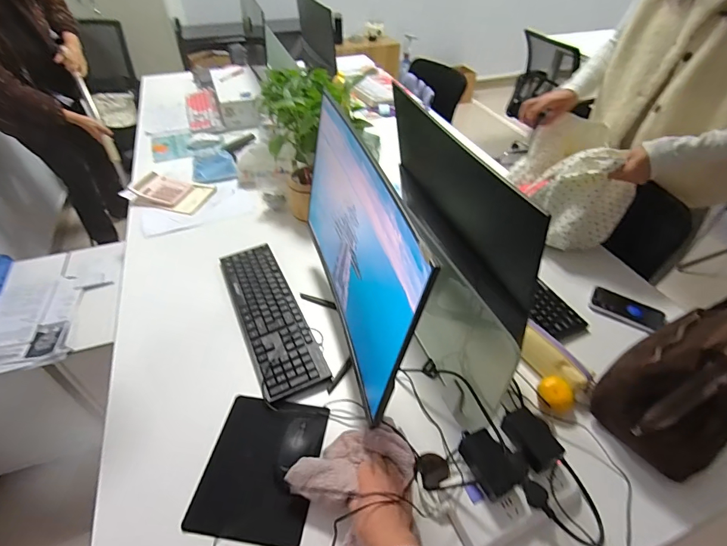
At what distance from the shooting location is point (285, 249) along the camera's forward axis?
1.020 m

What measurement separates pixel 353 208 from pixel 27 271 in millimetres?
1113

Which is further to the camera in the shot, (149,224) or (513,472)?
(149,224)

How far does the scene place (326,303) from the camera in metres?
0.900

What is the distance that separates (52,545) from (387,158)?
162.9 cm

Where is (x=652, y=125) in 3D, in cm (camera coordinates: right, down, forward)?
(68.6, -35.0, 93.8)

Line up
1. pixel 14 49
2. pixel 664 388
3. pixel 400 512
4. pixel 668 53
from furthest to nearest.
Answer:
1. pixel 14 49
2. pixel 668 53
3. pixel 664 388
4. pixel 400 512

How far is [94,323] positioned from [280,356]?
0.657 meters

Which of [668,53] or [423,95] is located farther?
[423,95]

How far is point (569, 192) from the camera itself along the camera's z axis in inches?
37.89

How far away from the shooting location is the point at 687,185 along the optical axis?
89.8 cm

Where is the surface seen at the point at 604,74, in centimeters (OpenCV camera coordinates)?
(63.6, -52.4, 104.2)

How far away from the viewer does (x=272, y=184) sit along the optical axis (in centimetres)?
109.2

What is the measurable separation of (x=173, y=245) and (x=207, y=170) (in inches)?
13.45

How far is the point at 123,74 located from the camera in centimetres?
214.8

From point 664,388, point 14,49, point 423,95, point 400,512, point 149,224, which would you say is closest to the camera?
point 400,512

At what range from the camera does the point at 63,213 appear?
2064 mm

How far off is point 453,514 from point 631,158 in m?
0.784

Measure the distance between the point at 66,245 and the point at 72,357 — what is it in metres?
1.170

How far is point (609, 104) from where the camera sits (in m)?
1.036

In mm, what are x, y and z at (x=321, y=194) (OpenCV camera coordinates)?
(-89, -166, 836)

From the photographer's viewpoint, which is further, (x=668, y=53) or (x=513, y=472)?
(x=668, y=53)

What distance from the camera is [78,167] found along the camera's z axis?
178.1 centimetres
